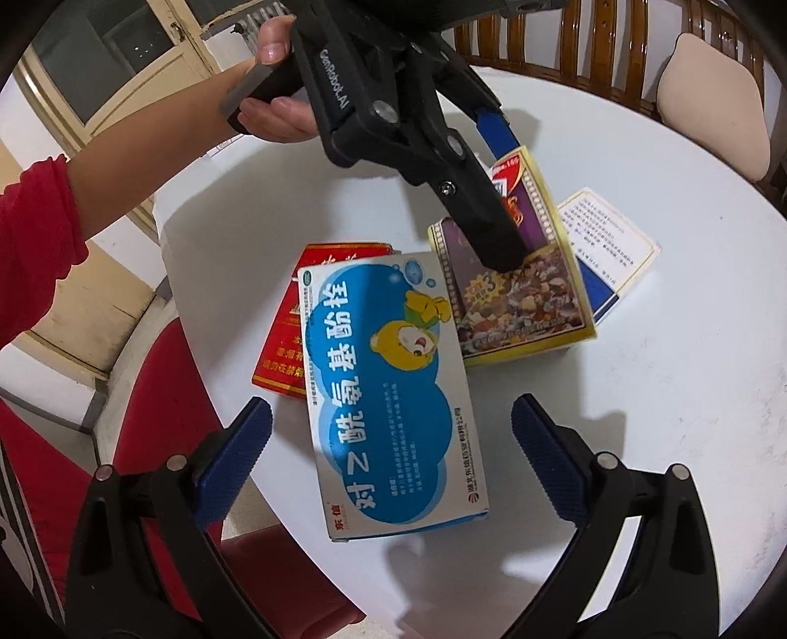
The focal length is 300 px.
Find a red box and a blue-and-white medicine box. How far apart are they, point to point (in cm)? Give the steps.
Red box: pixel (290, 338), depth ≈ 14.7 cm
Blue-and-white medicine box: pixel (388, 393), depth ≈ 10.4 cm
Difference in the image plane ≈ 5.3 cm
Depth difference = 14.7 − 10.4 = 4.3 cm
Total distance = √(difference in the image plane² + depth difference²) = √(5.3² + 4.3²) = 6.8 cm
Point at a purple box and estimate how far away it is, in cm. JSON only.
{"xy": [521, 305], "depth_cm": 10.4}
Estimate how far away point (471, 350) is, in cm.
11.4
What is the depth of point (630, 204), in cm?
15.0
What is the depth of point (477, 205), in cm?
8.9
